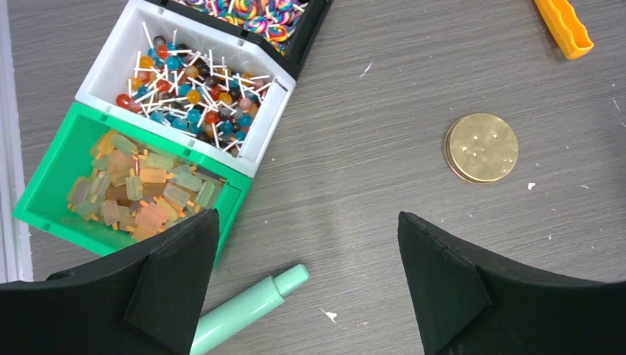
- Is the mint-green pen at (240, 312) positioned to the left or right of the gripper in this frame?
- Left, judging by the image.
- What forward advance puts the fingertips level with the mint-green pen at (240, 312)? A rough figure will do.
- About 0.02 m, forward only.
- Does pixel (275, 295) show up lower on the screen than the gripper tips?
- Yes.
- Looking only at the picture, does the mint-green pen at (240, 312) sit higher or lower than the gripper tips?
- The mint-green pen at (240, 312) is lower in the picture.
